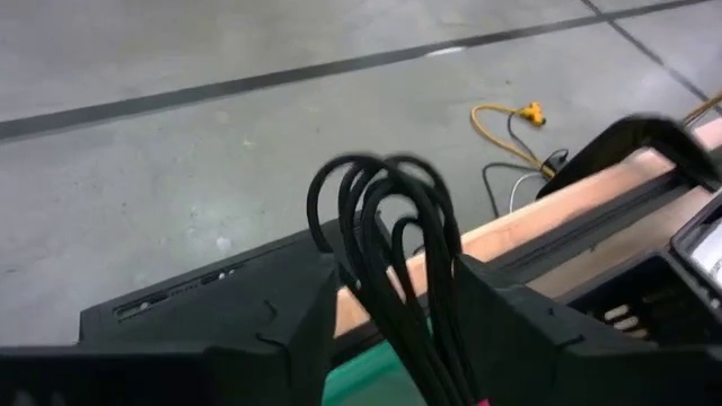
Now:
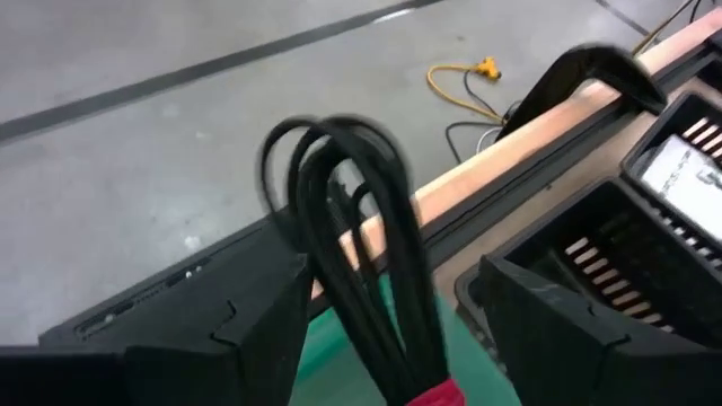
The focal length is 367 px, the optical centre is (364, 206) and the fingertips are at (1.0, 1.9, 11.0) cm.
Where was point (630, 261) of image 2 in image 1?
[672, 337]
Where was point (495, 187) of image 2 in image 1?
[540, 243]
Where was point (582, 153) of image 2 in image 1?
[631, 219]
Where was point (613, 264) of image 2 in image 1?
[653, 336]
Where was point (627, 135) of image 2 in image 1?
[679, 208]
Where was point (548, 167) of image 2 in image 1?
[595, 229]
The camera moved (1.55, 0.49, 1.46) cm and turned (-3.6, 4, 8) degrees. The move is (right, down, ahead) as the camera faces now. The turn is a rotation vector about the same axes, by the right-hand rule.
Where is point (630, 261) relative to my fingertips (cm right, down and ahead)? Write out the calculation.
Match in image 1: (672, 337)
Lens distortion: small
Corrected for the turn = (672, 337) rotated by (3.6, -4, -8) degrees = (639, 266)
Parallax in x = 639 - 630 = 9 px, too small to triangulate
Depth ≈ 18.5 cm
Right of the camera ≈ 13.6 cm
Down from the camera ≈ 2.8 cm
From the fingertips = (right, down, depth) - fingertips = (13.6, 2.8, 18.5) - (1.0, 1.9, 11.0) = (12.6, 0.9, 7.5) cm
If I closed now, would that point be between the fingertips? no
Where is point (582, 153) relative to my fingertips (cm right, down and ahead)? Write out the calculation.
Match in image 1: (631, 219)
Lens distortion: small
Corrected for the turn = (631, 219) rotated by (3.6, -4, -8) degrees = (592, 162)
Parallax in x = 592 - 582 = 10 px
Pixels from centre = 592 - 364 = 228 px
Depth = (focal length × move right - pixels from centre × move ahead) / parallax = (367 × 1.55 - 228 × 1.46) / 10 = (568.85 - 332.88) / 10 = 235.97 / 10 = 23.6 cm
Right of the camera ≈ 14.2 cm
Down from the camera ≈ -3.4 cm
From the fingertips = (right, down, depth) - fingertips = (14.2, -3.4, 23.6) - (1.0, 1.9, 11.0) = (13.2, -5.3, 12.6) cm
If I closed now, would that point be between the fingertips? no
